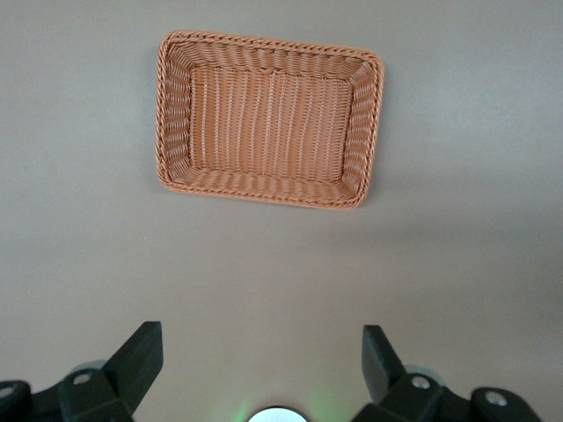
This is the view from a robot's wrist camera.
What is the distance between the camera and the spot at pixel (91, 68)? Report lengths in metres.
Approximately 0.577 metres.
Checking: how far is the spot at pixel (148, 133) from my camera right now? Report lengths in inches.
About 23.5 inches.
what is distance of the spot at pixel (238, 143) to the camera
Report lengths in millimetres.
Estimated at 594 millimetres.
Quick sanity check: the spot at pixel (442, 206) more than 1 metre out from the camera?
Nope.
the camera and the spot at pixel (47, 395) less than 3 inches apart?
Nope.
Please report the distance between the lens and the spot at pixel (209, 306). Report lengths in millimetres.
The depth is 662 millimetres.
